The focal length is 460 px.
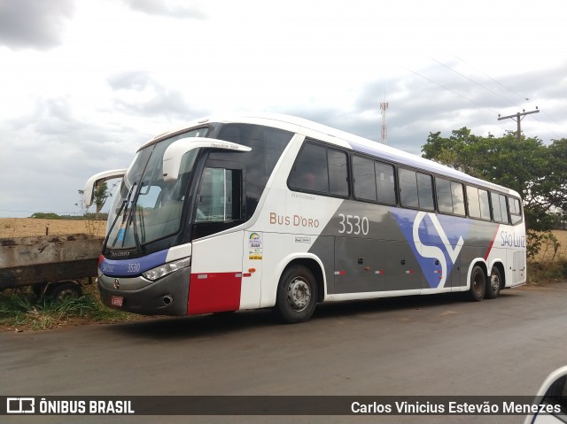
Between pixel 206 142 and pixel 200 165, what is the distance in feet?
1.24

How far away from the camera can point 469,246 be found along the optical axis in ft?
43.8

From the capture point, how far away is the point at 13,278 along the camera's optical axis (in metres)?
8.38

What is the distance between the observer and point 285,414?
156 inches

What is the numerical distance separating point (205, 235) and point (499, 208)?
1180cm

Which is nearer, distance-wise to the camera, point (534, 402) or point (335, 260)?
point (534, 402)

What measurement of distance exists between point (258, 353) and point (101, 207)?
17.3 feet

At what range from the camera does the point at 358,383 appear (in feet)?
16.0

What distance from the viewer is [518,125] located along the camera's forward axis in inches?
1246

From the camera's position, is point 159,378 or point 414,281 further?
point 414,281

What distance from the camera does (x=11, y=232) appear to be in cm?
1556

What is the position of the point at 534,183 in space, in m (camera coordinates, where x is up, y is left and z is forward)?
(1.42, -12.58, 23.16)

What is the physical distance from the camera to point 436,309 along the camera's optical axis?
1161 cm

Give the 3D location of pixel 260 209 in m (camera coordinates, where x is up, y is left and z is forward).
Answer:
(0.04, 0.37, 7.66)

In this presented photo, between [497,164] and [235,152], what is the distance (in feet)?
64.8

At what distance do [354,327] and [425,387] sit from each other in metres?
3.48

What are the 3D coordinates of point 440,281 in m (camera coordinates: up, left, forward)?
(-1.81, -4.12, 12.10)

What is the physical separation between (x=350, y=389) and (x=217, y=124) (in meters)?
4.59

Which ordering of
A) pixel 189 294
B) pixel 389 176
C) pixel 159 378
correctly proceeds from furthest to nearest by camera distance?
pixel 389 176 → pixel 189 294 → pixel 159 378

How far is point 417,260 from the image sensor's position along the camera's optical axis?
11.2m

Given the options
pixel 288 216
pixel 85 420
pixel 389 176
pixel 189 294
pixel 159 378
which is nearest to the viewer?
pixel 85 420

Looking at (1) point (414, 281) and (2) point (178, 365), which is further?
(1) point (414, 281)

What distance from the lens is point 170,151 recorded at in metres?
6.34
